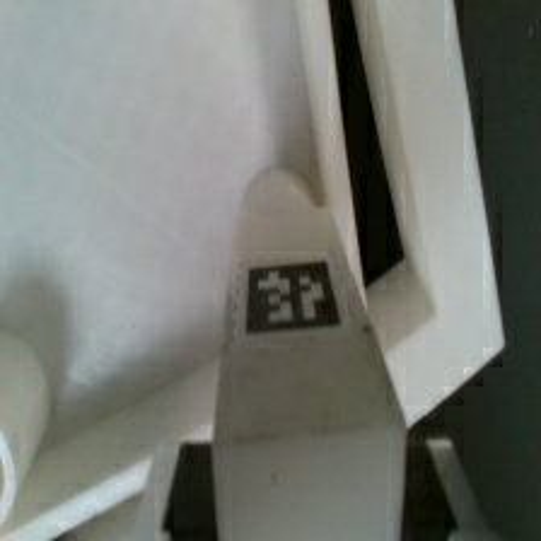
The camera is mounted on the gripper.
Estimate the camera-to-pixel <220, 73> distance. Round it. Approx. 14 centimeters
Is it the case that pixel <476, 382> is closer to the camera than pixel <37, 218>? No
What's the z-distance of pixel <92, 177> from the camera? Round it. Approx. 14 centimeters
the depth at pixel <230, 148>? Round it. Approx. 14 centimeters
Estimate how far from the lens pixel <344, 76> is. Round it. Approx. 14 centimeters
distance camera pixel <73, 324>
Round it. Approx. 15 centimeters
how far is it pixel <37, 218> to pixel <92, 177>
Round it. Approx. 2 centimeters
